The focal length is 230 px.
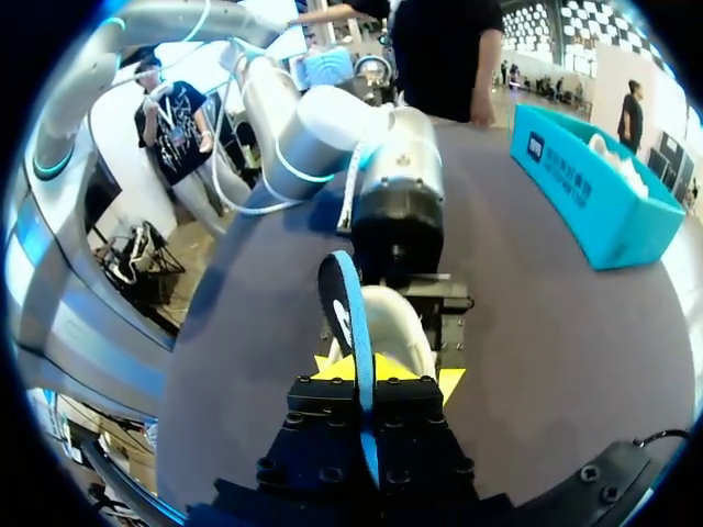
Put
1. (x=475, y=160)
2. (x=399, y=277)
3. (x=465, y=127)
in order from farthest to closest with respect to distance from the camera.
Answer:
1. (x=465, y=127)
2. (x=475, y=160)
3. (x=399, y=277)

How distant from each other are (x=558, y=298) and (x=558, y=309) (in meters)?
0.016

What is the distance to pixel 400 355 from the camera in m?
0.129

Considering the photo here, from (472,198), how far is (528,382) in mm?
294

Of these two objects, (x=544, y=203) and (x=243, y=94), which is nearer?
(x=243, y=94)

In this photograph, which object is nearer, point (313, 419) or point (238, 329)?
point (313, 419)

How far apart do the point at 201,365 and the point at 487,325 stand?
35.7cm

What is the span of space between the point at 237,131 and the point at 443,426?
346.8 cm

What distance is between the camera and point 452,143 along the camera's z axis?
1.642 ft

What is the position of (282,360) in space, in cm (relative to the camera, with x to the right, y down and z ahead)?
(-9.2, 10.0, 22.9)

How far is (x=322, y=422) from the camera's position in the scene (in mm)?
66

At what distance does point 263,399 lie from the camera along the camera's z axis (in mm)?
202

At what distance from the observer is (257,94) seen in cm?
26.6

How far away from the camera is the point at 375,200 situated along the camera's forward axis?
6.12 inches

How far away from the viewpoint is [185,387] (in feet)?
0.699

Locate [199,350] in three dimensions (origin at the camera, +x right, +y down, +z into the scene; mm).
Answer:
(-235, 114, 248)

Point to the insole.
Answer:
[348,317]

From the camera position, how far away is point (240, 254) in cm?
35.5
